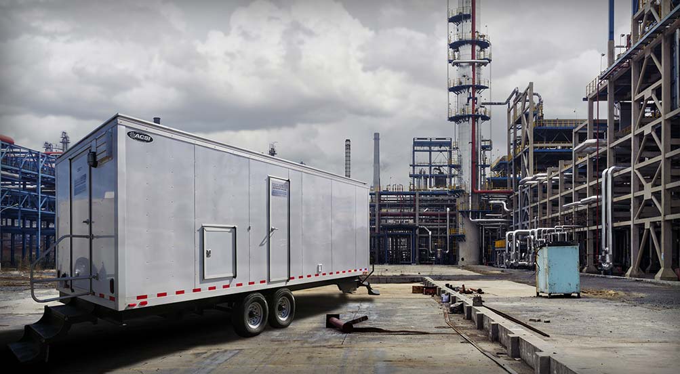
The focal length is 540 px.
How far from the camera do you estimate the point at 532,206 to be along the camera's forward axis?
51656 mm

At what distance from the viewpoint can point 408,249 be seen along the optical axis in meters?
65.8

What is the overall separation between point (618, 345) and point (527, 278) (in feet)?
75.0

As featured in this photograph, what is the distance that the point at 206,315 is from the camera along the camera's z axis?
1427cm

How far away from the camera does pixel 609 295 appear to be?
61.9 ft

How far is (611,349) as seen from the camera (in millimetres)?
8375

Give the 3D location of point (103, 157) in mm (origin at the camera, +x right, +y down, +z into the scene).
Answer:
(-3828, -477, 8680)

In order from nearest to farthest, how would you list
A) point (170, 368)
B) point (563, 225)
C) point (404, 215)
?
point (170, 368)
point (563, 225)
point (404, 215)

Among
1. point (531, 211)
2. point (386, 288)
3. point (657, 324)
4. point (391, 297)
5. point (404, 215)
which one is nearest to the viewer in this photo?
point (657, 324)

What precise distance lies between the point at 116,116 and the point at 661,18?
3008 cm

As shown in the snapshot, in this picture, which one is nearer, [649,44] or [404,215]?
[649,44]

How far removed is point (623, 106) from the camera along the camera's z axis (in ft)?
134

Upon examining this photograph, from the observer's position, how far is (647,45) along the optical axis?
1241 inches

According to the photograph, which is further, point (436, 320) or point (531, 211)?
point (531, 211)

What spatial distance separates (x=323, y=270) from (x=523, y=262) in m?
33.1

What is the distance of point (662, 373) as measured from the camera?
259 inches

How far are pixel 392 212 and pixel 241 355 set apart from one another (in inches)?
2124

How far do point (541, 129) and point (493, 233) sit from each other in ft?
50.7

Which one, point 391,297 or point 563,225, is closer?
point 391,297

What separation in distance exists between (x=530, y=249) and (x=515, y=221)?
47.4 ft

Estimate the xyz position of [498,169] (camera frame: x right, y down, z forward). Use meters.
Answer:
(20.04, -2.18, 67.75)

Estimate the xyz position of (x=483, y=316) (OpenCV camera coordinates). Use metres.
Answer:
(3.20, 2.89, 11.94)

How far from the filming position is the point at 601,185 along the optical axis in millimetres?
37719
